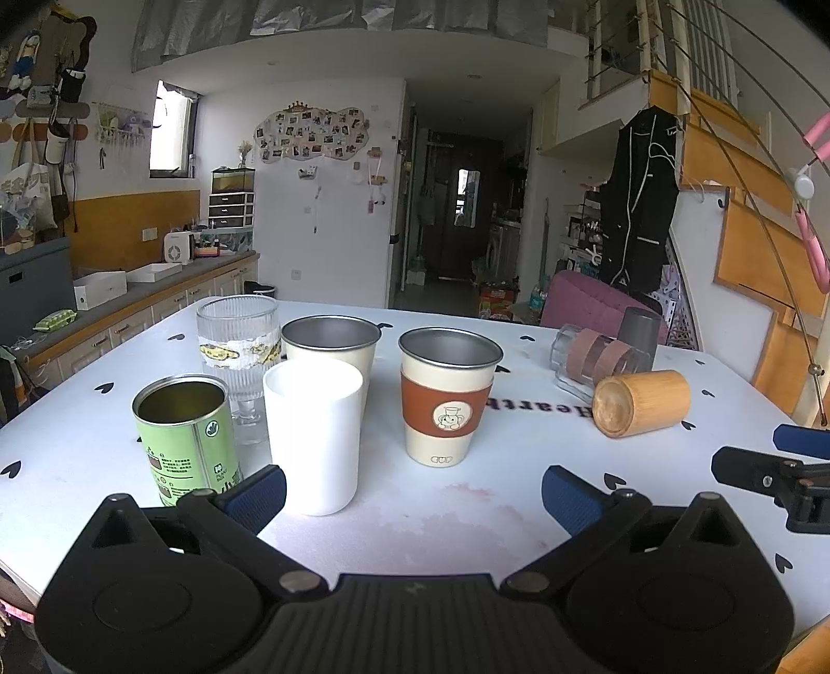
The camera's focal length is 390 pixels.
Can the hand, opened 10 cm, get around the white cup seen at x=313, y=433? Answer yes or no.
yes

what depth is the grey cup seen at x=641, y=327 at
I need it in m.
Depth: 0.474 m.

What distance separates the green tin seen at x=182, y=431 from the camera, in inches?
8.0 in from the camera.

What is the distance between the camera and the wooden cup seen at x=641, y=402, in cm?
It's 34.5 cm away.

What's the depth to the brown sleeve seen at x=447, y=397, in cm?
The depth is 28.1 cm.

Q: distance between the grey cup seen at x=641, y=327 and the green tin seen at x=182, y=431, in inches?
My estimate is 21.3 in.

